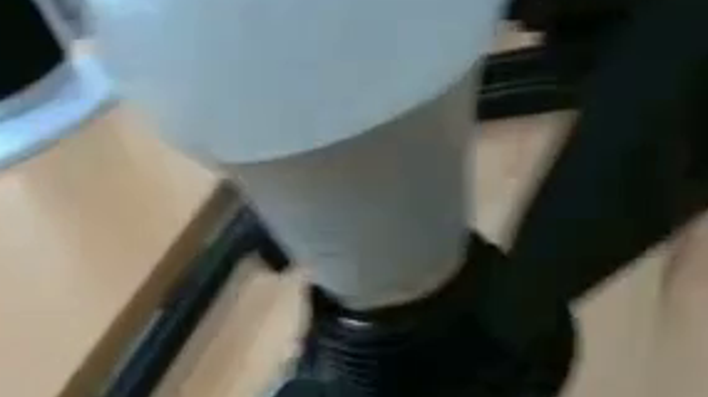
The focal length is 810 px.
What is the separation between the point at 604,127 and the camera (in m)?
0.123

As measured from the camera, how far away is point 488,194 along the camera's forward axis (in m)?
0.548

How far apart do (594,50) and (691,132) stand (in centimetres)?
7.1

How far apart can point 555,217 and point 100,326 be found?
0.518 metres

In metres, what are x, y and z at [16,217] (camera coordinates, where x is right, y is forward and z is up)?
(-0.362, 0.823, -0.018)

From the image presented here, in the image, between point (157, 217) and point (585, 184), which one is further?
point (157, 217)

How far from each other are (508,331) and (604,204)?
0.073ft

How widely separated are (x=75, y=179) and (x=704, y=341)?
64.7 centimetres

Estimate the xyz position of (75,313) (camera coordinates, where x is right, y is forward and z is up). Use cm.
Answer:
(-22.0, 60.7, -9.0)

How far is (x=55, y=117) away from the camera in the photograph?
981 mm

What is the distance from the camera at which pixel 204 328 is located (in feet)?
1.776

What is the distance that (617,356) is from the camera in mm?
399

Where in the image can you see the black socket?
(438, 343)

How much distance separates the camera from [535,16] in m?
0.186

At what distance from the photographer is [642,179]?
123mm

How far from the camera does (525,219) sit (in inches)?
4.76

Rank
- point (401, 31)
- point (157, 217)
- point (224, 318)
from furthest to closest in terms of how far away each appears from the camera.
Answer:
1. point (157, 217)
2. point (224, 318)
3. point (401, 31)
